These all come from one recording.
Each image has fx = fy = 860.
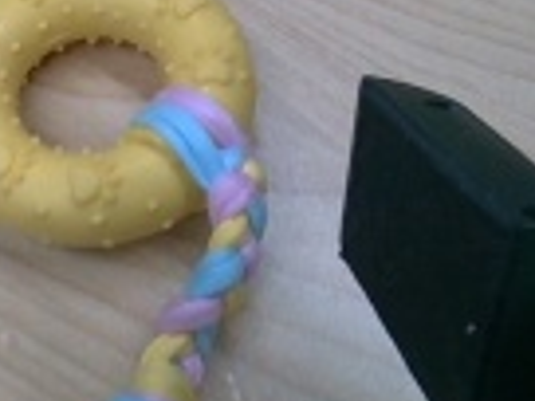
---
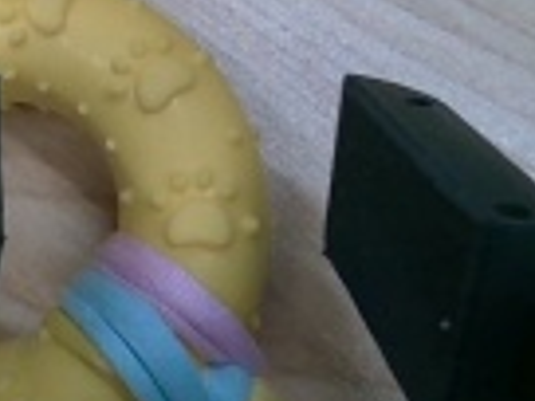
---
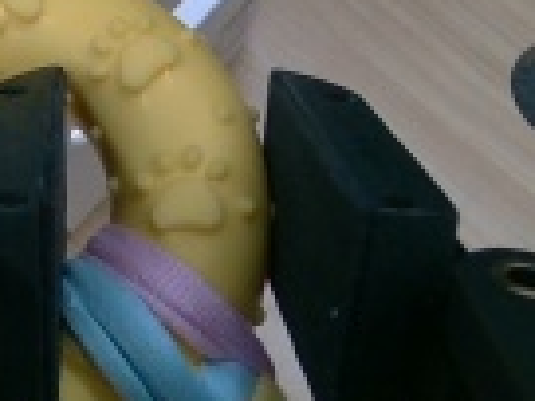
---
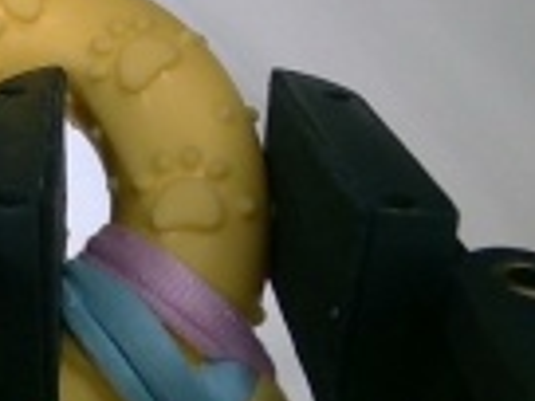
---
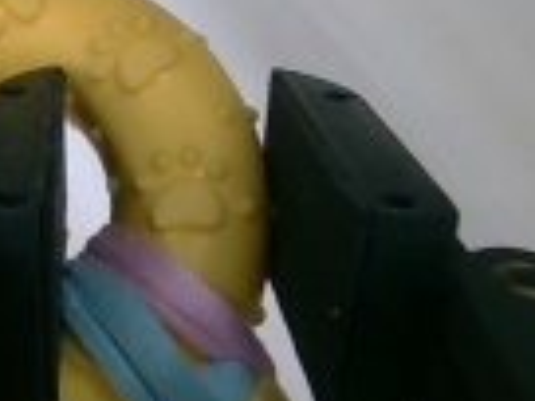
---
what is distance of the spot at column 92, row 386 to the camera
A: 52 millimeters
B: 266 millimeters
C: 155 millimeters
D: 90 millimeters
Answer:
D
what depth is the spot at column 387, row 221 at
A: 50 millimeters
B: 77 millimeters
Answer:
B
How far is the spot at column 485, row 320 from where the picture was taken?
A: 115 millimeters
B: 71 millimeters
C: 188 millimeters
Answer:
B
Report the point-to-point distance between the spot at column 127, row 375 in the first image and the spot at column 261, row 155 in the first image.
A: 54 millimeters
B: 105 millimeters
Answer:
A
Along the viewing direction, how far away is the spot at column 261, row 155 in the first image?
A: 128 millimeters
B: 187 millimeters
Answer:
B
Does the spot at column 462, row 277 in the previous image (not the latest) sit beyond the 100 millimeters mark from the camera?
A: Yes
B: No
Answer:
B
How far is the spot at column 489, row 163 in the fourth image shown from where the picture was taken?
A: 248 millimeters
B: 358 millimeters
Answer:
A
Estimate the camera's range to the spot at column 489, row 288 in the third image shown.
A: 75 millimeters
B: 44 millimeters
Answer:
A
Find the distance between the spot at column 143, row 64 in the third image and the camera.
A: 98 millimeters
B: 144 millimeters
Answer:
A
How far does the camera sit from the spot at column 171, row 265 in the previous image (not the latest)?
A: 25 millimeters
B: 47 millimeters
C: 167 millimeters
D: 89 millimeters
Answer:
D
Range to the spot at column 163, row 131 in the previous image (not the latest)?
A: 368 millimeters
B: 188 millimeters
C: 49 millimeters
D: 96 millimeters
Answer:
D
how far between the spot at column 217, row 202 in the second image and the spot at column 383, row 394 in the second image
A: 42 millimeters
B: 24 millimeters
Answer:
A
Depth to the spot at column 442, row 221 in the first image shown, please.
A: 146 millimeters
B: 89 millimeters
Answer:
B
